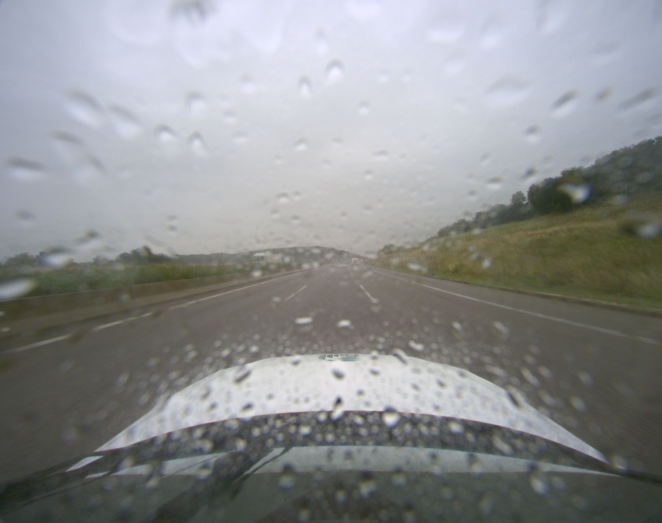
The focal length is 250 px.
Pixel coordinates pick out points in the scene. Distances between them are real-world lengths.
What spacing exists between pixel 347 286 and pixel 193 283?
8103 mm

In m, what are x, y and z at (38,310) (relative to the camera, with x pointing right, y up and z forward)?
(-7.12, -1.18, 5.93)

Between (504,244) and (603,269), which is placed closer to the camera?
(603,269)

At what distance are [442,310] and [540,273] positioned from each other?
1180 centimetres

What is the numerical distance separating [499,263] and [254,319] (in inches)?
782

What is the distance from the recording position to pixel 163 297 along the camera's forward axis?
10000mm

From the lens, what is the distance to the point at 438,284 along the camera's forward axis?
15724 mm

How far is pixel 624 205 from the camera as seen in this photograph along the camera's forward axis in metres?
21.2

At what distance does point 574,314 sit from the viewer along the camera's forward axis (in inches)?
264

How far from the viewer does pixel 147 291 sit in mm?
9271

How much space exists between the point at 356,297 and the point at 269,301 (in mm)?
3503

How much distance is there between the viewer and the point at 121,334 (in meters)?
5.53

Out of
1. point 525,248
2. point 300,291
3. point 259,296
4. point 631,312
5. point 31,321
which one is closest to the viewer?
point 31,321

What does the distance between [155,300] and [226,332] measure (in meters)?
5.93

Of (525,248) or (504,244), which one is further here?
(504,244)

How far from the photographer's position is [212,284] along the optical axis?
1387 cm

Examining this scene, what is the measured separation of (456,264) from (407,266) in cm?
1795

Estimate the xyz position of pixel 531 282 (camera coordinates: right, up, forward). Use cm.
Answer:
(1146, -132, 1449)

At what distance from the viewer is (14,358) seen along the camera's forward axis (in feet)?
13.4

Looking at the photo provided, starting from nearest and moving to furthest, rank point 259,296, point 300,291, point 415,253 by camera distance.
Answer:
point 259,296, point 300,291, point 415,253

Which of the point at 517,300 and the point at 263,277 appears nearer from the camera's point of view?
the point at 517,300

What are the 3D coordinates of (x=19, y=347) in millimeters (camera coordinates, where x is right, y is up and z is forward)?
(-6035, -1644, 4726)

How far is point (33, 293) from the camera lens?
21.3 ft
